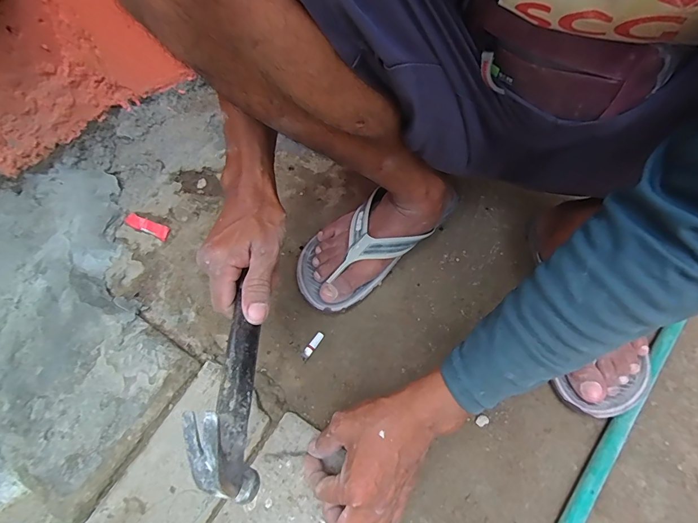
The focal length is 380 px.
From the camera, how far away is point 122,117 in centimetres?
63.1

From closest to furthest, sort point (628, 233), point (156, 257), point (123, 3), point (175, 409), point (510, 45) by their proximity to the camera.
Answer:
point (123, 3)
point (628, 233)
point (510, 45)
point (175, 409)
point (156, 257)

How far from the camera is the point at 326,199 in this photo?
595 millimetres

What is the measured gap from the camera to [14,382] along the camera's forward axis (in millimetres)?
439

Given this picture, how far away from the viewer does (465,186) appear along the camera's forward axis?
59.8 cm

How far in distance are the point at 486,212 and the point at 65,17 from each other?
0.652 metres

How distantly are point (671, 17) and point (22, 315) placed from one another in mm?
685

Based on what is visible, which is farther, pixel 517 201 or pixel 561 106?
pixel 517 201

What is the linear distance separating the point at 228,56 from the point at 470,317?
0.396 m

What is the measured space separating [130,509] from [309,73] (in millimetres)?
432

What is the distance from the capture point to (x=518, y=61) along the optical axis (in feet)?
0.969

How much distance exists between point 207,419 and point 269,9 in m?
0.246

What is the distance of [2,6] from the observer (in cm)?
46.4

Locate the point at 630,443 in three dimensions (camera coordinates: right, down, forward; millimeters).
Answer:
(295, 191, 397)

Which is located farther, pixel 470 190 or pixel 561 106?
pixel 470 190

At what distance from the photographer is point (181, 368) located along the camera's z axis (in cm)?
42.8

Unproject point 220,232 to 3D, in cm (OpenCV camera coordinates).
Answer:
(-11.3, -2.6, 33.5)

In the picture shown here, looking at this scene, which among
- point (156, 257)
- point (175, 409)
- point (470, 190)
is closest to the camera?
point (175, 409)

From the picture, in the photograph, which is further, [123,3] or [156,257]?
[156,257]

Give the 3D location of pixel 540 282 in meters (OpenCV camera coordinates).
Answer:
(0.149, 0.016, 0.295)

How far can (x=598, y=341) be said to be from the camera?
0.897 feet

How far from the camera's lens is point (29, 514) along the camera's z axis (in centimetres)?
39.8

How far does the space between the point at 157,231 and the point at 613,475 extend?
63.1 centimetres
